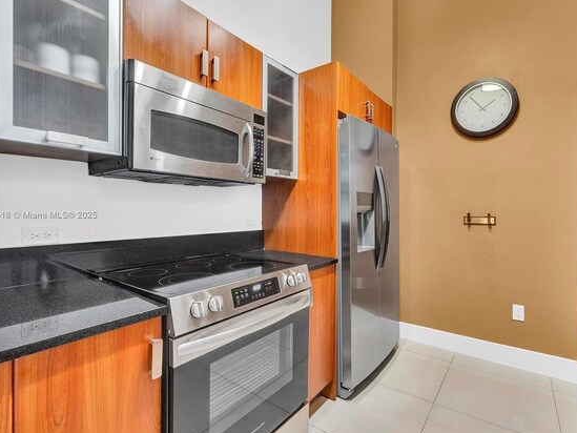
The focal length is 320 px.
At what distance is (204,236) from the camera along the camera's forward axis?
204 centimetres

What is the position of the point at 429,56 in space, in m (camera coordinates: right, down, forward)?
(1.22, -1.39, 2.75)

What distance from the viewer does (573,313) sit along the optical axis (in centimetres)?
222

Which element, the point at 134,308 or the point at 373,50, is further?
the point at 373,50

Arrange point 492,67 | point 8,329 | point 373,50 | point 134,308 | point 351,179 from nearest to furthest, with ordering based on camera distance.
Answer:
point 8,329 → point 134,308 → point 351,179 → point 492,67 → point 373,50

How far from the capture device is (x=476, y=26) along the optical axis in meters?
2.53

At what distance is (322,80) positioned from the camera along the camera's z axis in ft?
6.96

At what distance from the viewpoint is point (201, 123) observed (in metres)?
1.54

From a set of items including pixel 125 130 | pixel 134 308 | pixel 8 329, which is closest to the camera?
pixel 8 329

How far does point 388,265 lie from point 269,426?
1440mm

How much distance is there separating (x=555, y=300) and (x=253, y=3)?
10.1 ft

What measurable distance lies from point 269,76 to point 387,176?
113 centimetres

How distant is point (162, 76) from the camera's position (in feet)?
4.50

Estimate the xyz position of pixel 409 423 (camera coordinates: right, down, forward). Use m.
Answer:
(0.69, 1.17, 1.82)

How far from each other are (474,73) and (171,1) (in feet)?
7.52

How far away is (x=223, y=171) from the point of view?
164 cm

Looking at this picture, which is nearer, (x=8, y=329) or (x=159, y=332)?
(x=8, y=329)

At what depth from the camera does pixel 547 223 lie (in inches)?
90.2

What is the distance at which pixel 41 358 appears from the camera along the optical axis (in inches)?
32.3

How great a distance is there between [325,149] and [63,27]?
4.64ft

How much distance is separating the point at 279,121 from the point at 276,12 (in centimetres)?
115

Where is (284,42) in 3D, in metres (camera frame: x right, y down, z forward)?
(-0.03, -1.45, 2.70)

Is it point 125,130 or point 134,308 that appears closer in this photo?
point 134,308
